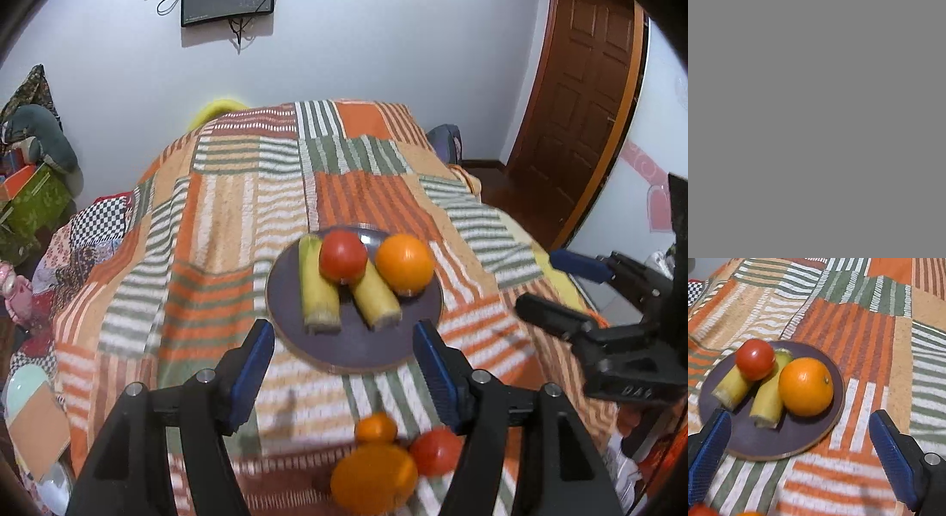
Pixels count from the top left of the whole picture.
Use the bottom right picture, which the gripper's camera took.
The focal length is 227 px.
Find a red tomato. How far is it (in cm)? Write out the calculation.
Pixel: (755, 358)
Edges: (746, 341), (766, 376)
Size in the image = sqrt((766 - 746)^2 + (376 - 341)^2) = 40 px
Actual size: about 4.9 cm
Distance from the camera = focal length * actual size / size in the image = 227 * 4.9 / 40 = 27.8 cm
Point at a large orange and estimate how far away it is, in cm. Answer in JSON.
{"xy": [806, 387], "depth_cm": 24.1}
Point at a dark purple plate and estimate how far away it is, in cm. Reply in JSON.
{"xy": [769, 444], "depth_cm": 24.3}
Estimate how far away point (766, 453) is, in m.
0.229
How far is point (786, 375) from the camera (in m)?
0.253
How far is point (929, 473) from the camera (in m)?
0.062
